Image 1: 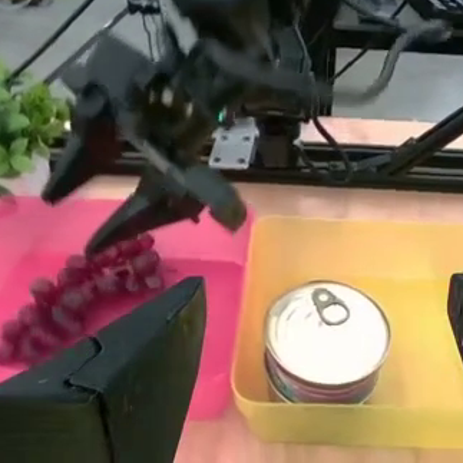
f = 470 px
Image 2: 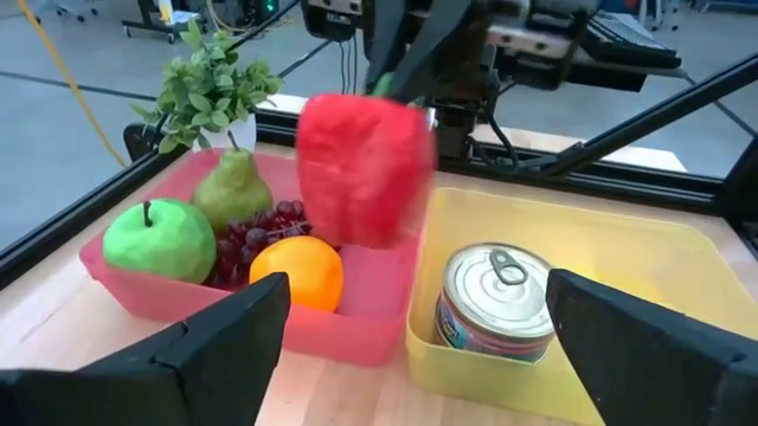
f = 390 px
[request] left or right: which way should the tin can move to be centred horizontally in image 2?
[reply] left
